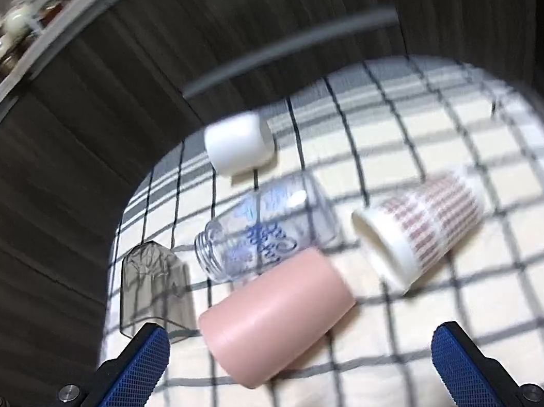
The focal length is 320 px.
**Question:** After applying np.flipud to the image, which would appear lower, the plain pink cup located at (268, 323) or the white cup located at (239, 144)?
**Answer:** The white cup

**Question:** Would swinging the camera left bring the plaid paper cup located at (411, 230) closer to the middle of the image?
**Answer:** No

**Question:** If the arm on the image's right takes whichever of the two is further right, which does it take, the plaid paper cup located at (411, 230) or the white cup located at (239, 144)?
**Answer:** The plaid paper cup

**Question:** If a grayscale depth render shows close things white and distant things black, which would be blacker, the white cup located at (239, 144) or the plaid paper cup located at (411, 230)?
**Answer:** The white cup

